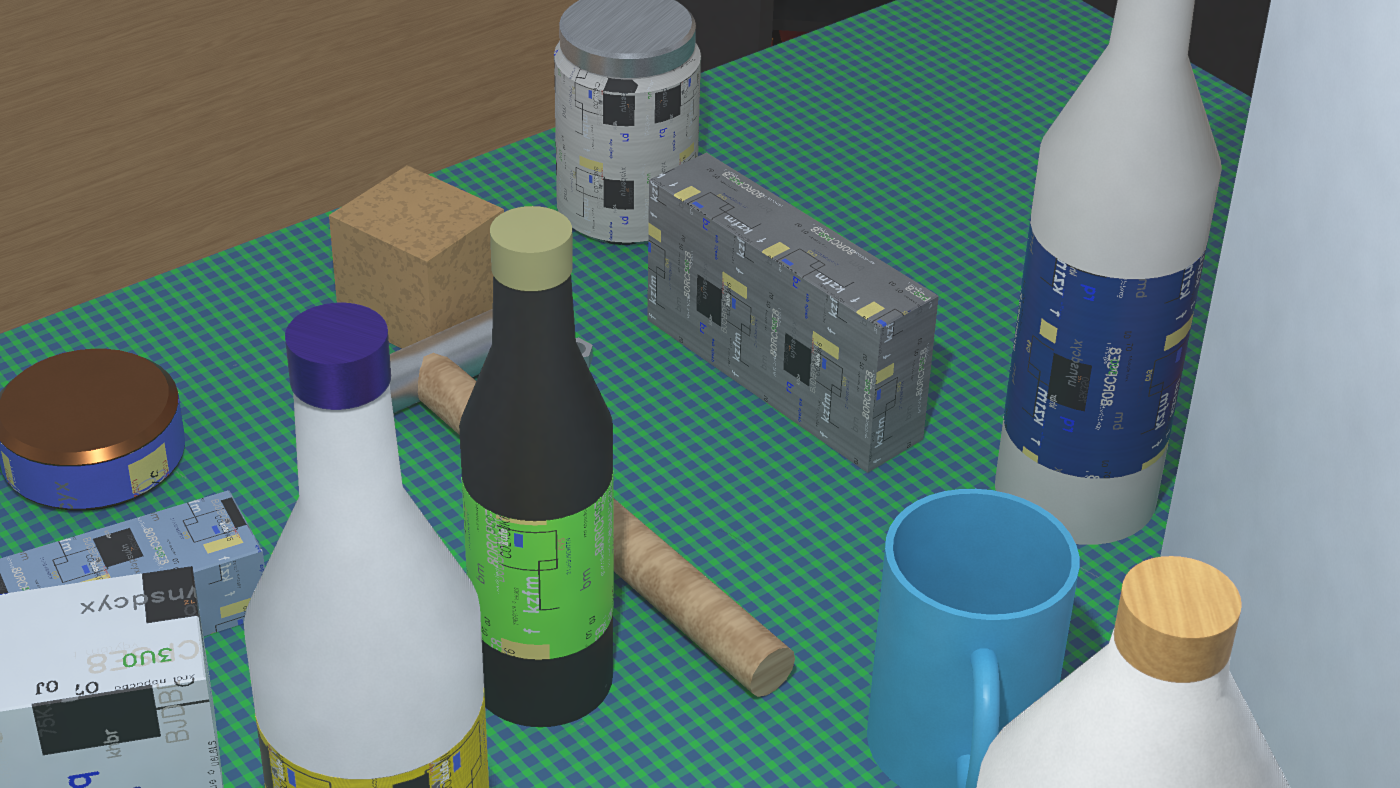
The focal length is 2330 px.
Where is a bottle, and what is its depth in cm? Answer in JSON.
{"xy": [538, 487], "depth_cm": 88.8}
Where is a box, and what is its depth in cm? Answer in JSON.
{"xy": [790, 310], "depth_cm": 109.5}
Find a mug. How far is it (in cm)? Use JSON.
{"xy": [959, 653], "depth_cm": 89.0}
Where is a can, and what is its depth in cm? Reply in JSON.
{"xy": [90, 429], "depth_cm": 106.0}
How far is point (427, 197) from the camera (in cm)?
116.2
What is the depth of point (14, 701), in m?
0.866
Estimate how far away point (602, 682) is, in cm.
97.5
